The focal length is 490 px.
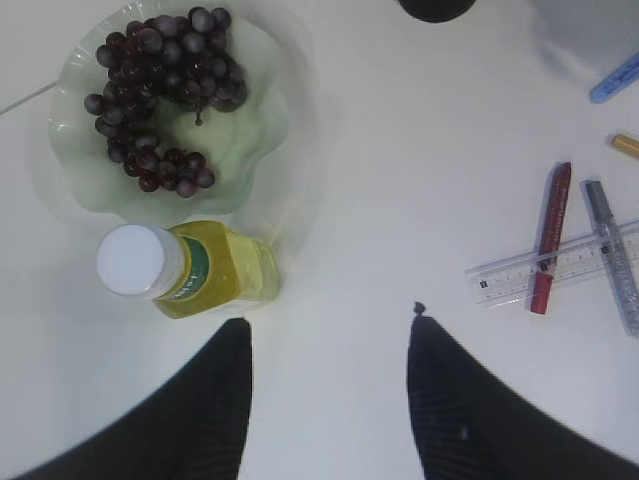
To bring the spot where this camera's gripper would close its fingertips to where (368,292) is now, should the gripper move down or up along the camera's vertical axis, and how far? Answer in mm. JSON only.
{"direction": "down", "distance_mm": 30}

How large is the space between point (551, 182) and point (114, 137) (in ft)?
1.294

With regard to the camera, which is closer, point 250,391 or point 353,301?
point 250,391

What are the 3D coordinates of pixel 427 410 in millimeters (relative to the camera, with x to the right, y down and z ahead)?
(22, 38, 101)

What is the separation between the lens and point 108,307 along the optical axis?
473 mm

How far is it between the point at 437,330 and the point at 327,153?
0.369 m

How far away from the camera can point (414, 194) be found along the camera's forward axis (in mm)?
447

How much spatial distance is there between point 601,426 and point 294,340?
0.260 meters

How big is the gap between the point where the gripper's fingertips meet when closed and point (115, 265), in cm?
17.6

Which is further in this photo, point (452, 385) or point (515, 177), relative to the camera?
point (515, 177)

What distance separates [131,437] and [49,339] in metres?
0.476

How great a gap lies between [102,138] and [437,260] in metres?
0.335

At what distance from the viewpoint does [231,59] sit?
459 millimetres

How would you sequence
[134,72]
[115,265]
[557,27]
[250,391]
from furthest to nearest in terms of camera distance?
[557,27]
[134,72]
[115,265]
[250,391]

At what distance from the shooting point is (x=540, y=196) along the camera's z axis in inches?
16.97

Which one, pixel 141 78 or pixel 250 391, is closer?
pixel 250 391

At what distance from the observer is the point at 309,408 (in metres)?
0.431

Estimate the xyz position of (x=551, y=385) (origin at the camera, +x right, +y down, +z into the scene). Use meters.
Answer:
(0.190, 0.133, 0.407)

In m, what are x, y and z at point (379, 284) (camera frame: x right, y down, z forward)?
(0.053, 0.054, 0.439)

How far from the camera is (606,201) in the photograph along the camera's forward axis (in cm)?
41.5

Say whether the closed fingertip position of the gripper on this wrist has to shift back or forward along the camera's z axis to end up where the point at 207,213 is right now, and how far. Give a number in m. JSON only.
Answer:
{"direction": "forward", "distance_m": 0.295}

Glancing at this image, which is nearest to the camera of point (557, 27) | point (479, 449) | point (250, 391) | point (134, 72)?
point (479, 449)

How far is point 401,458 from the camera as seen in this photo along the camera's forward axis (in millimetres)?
414

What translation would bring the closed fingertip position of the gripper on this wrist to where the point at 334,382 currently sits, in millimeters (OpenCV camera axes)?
(10, 107, 311)

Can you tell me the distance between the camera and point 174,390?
0.279 ft

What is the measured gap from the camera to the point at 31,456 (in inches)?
18.21

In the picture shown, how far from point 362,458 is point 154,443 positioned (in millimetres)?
392
